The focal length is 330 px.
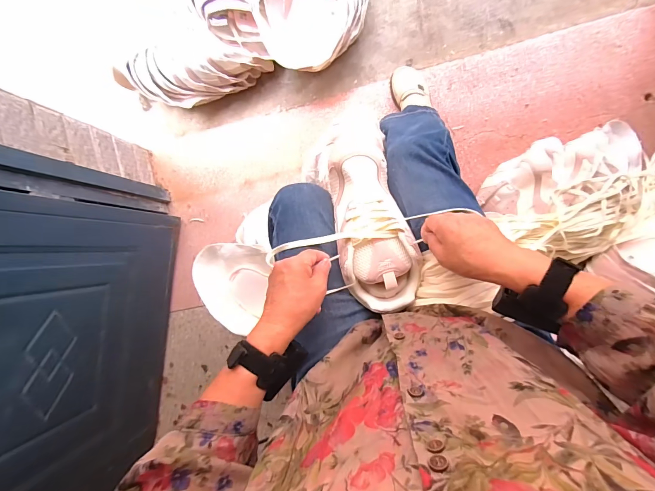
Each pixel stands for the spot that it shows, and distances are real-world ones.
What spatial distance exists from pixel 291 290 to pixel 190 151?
2.707 ft

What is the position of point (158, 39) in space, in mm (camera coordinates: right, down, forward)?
(-437, -535, 871)

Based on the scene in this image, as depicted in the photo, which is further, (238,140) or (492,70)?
(238,140)

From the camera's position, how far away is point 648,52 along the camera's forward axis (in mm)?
782

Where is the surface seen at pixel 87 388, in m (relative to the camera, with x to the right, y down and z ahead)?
(-0.513, 0.307, 0.714)

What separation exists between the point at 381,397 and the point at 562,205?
62.8 centimetres

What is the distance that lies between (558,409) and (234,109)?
1051mm

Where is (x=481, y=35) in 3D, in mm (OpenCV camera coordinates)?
(415, -565, 867)

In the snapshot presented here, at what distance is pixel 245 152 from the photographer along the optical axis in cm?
95.9

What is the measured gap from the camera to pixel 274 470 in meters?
0.241

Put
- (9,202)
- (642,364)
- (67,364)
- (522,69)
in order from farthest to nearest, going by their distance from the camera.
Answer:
(522,69), (67,364), (9,202), (642,364)

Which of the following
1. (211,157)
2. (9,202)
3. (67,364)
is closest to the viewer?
(9,202)

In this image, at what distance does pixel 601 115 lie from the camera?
0.798 meters

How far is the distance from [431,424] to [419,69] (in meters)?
0.903

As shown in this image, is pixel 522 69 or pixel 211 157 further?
pixel 211 157

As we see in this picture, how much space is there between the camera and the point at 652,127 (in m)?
0.776

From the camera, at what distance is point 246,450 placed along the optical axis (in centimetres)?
31.4

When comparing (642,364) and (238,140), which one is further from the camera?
(238,140)

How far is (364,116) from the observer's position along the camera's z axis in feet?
2.955

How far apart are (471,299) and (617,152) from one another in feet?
2.321

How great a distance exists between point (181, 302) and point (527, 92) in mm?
1116

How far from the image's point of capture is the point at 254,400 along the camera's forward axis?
31.5cm

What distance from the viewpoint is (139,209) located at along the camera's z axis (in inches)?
34.10
